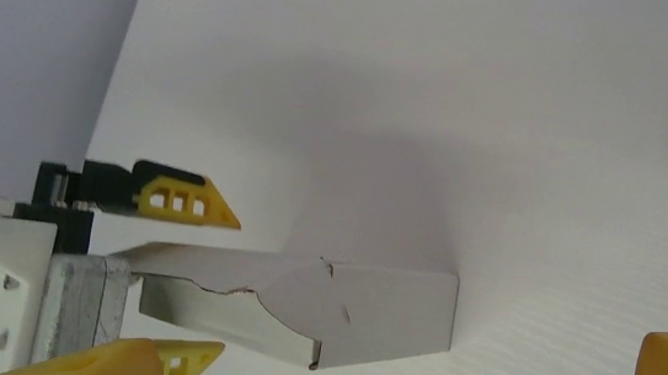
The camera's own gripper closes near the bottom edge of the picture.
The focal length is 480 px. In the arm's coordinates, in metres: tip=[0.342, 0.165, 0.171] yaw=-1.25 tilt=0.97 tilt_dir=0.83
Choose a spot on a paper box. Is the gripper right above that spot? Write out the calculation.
Paper box: pixel (367, 316)
Where the gripper would land: (602, 353)
Error right in the picture ≈ -0.074 m
Error up in the picture ≈ 0.016 m
Picture right, in the arm's axes = (cos(yaw), sin(yaw)) = (cos(-1.25), sin(-1.25)) = (0.315, -0.949)
Picture up, in the arm's axes = (-sin(yaw), cos(yaw)) = (0.949, 0.315)
Move = error right × picture right + error up × picture up = -0.074 × (0.315, -0.949) + 0.016 × (0.949, 0.315) = (-0.008, 0.075) m
Goal = tip + move = (0.342, 0.165) + (-0.008, 0.075) = (0.334, 0.240) m
Distance to move = √((-0.008)² + 0.075²) = 0.075 m
Lined up (within 0.02 m)? 0.075 ≥ 0.02, so no
